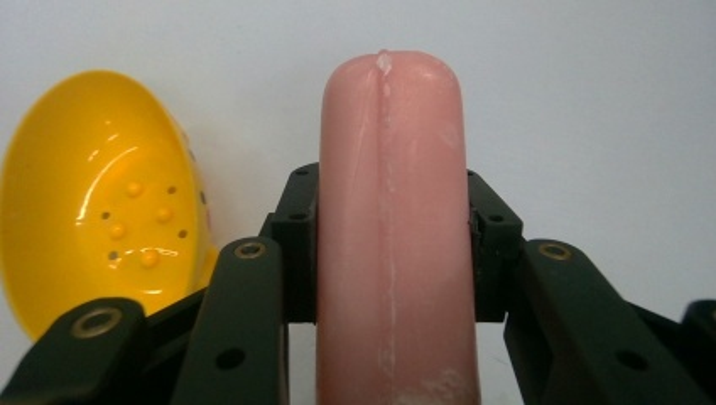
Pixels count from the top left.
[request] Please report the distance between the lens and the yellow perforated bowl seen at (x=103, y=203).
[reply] About 6.8 inches.
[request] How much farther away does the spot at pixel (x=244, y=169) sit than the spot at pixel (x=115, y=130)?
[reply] Something like 1.3 inches.
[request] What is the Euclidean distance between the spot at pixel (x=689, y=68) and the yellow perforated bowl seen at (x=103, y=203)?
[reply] Around 14.4 inches, point to point.
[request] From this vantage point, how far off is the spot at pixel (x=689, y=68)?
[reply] Roughly 9.8 inches from the viewpoint.
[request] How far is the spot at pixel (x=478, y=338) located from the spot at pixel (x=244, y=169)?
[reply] About 6.1 inches apart.
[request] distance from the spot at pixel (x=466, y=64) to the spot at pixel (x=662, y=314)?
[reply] They're about 7.2 inches apart.
